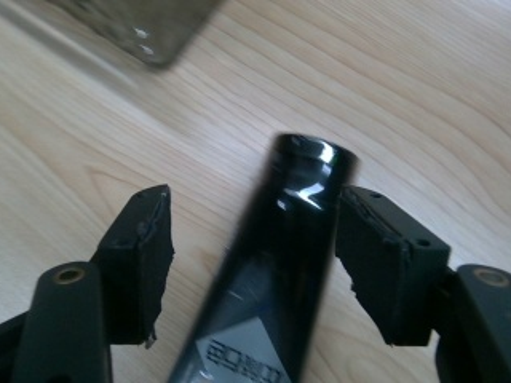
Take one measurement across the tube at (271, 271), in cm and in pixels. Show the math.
Real size ≈ 3.8 cm
Endpoints: (228, 252), (319, 293)
Size in the image = √((319 − 228)² + (293 − 252)²) = 100 px
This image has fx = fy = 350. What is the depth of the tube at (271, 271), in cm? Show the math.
Depth = focal length × real size / size in the image = 350 × 3.8 / 100 = 13.3 cm
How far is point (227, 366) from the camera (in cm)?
13.0
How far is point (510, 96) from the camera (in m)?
0.17
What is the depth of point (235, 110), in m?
0.18
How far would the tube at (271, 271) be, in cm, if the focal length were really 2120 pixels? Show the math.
Depth = focal length × real size / size in the image = 2120 × 3.8 / 100 = 80.6 cm
